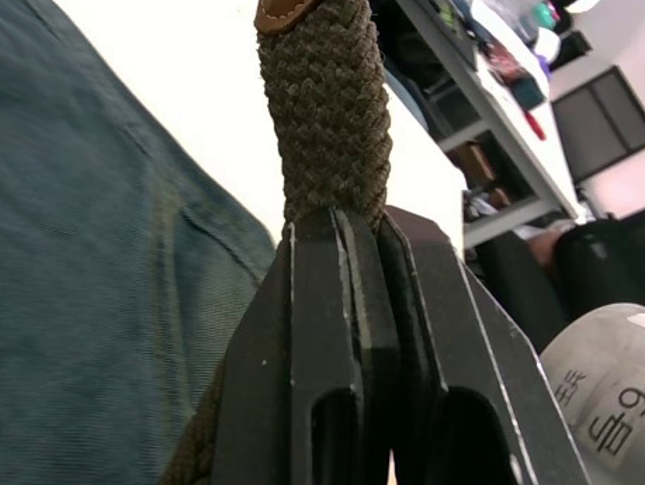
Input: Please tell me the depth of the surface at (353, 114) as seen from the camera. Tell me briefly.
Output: 0.091 m or so.
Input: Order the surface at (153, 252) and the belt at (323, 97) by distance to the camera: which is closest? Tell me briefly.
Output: That would be the belt at (323, 97).
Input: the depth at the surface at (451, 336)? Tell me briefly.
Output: Roughly 0.063 m from the viewpoint.
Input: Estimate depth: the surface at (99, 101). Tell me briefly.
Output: The depth is 0.314 m.
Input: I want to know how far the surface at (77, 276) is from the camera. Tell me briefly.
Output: That's 0.246 m.
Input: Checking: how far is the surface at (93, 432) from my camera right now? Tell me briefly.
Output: Close to 0.220 m.
